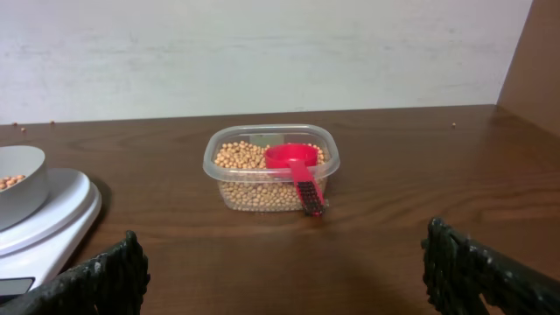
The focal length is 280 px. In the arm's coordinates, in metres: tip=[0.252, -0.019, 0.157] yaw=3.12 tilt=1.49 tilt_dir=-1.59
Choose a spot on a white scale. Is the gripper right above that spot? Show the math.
White scale: at (39, 241)
Where the gripper would land: below the picture
Error right in the picture ≈ -0.245 m
Error up in the picture ≈ 0.138 m
Picture right, in the arm's axes = (cos(yaw), sin(yaw)) = (cos(3.12), sin(3.12)) = (-1.000, 0.022)
Picture up, in the arm's axes = (-sin(yaw), cos(yaw)) = (-0.022, -1.000)
Move = error right × picture right + error up × picture up = -0.245 × (-1.000, 0.022) + 0.138 × (-0.022, -1.000) = (0.242, -0.143) m
Target = tip + move = (0.252, -0.019) + (0.242, -0.143) = (0.494, -0.162) m
Distance to move = √(0.242² + (-0.143)²) = 0.281 m
Lined up (within 0.02 m)? 0.281 ≥ 0.02, so no
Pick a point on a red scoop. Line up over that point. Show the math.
Red scoop: at (286, 154)
Where the gripper would land: below the picture
Error right in the picture ≈ 0.007 m
Error up in the picture ≈ 0.255 m
Picture right, in the arm's axes = (cos(yaw), sin(yaw)) = (cos(3.12), sin(3.12)) = (-1.000, 0.022)
Picture up, in the arm's axes = (-sin(yaw), cos(yaw)) = (-0.022, -1.000)
Move = error right × picture right + error up × picture up = 0.007 × (-1.000, 0.022) + 0.255 × (-0.022, -1.000) = (-0.013, -0.255) m
Target = tip + move = (0.252, -0.019) + (-0.013, -0.255) = (0.239, -0.274) m
Distance to move = √((-0.013)² + (-0.255)²) = 0.255 m
Lined up already (within 0.02 m)? 0.255 ≥ 0.02, so no
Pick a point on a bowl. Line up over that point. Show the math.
Bowl: at (24, 196)
Where the gripper would land: below the picture
Error right in the picture ≈ -0.254 m
Error up in the picture ≈ 0.156 m
Picture right, in the arm's axes = (cos(yaw), sin(yaw)) = (cos(3.12), sin(3.12)) = (-1.000, 0.022)
Picture up, in the arm's axes = (-sin(yaw), cos(yaw)) = (-0.022, -1.000)
Move = error right × picture right + error up × picture up = -0.254 × (-1.000, 0.022) + 0.156 × (-0.022, -1.000) = (0.251, -0.162) m
Target = tip + move = (0.252, -0.019) + (0.251, -0.162) = (0.503, -0.181) m
Distance to move = √(0.251² + (-0.162)²) = 0.299 m
Lined up already (within 0.02 m)? 0.299 ≥ 0.02, so no
